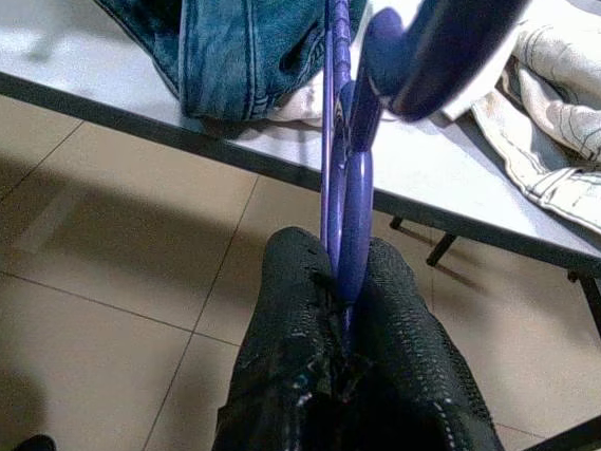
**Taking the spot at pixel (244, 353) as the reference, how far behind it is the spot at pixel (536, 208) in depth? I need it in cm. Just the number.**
19.3

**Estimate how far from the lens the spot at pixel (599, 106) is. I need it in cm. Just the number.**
27.3

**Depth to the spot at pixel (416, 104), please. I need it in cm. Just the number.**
5.0

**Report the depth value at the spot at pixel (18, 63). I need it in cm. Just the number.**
21.8

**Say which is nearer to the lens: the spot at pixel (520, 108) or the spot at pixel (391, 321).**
spot at pixel (391, 321)

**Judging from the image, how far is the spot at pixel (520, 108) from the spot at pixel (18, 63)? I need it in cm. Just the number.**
32.6

